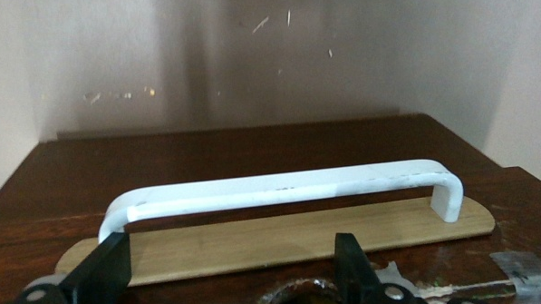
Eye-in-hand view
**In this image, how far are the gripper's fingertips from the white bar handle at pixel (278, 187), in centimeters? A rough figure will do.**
3

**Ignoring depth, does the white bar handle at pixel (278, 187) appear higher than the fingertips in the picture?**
yes

